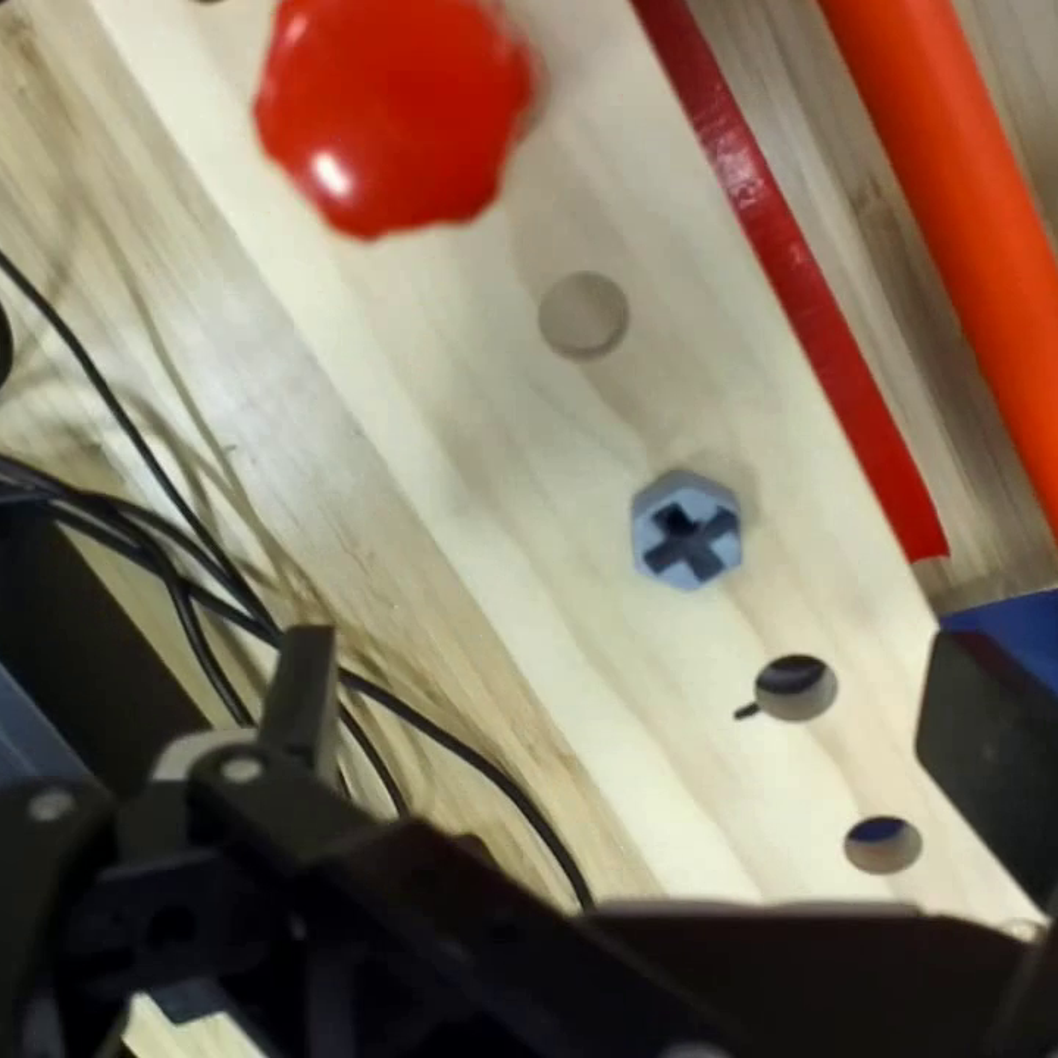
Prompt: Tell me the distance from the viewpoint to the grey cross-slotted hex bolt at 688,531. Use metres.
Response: 0.177m

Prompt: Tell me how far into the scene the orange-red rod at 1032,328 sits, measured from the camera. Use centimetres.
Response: 21.0cm

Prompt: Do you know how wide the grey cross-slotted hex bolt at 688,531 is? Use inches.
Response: 0.7in

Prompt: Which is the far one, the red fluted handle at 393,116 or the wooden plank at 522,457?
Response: the wooden plank

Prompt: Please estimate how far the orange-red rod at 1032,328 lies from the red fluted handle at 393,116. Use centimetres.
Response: 17.1cm

